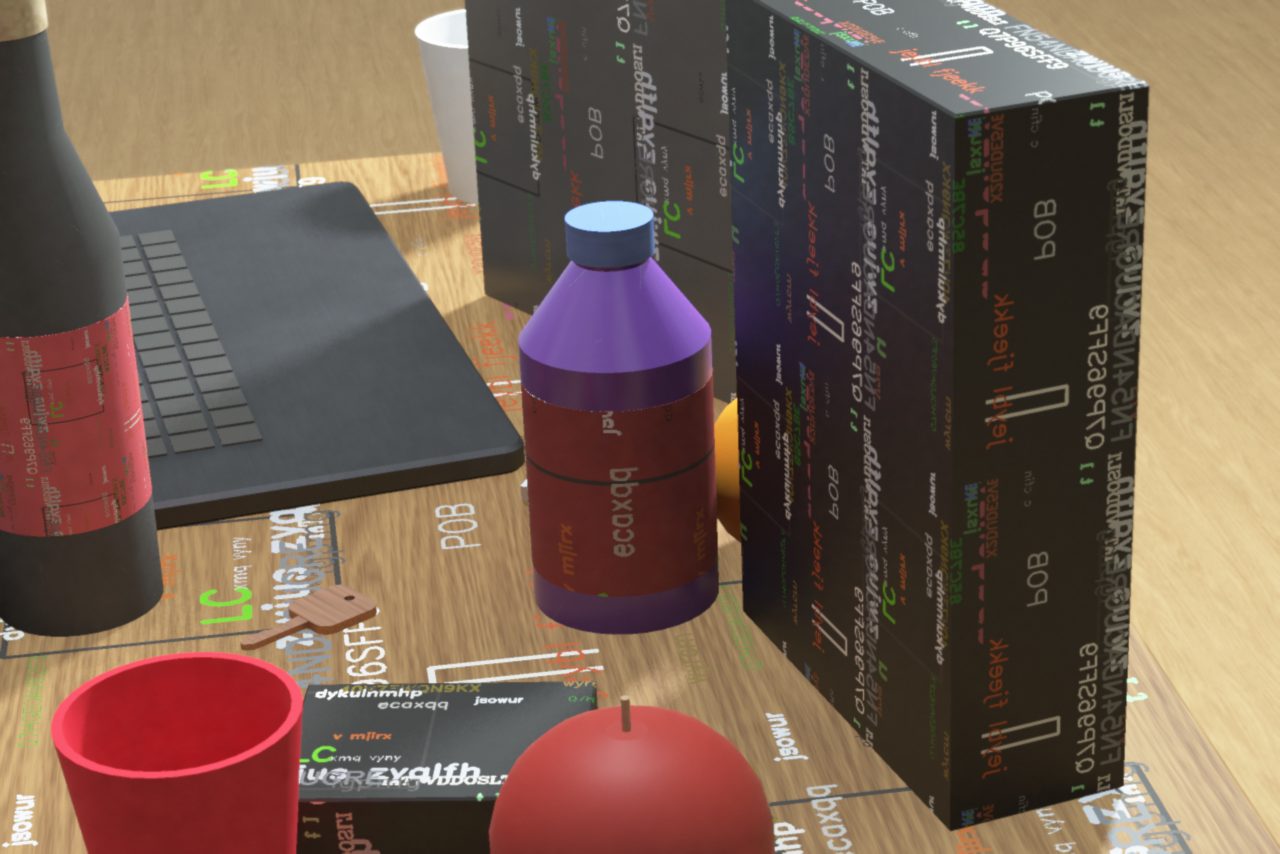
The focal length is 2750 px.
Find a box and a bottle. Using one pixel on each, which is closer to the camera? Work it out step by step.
Box: pixel (417, 761), depth ≈ 83.4 cm
Bottle: pixel (619, 435), depth ≈ 93.1 cm
Compare the depths: 83.4 < 93.1
Closer: box
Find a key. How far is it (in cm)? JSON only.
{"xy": [319, 615], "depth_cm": 97.7}
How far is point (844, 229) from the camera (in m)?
0.83
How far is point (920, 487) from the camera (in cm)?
81.1
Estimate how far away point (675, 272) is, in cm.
114.4
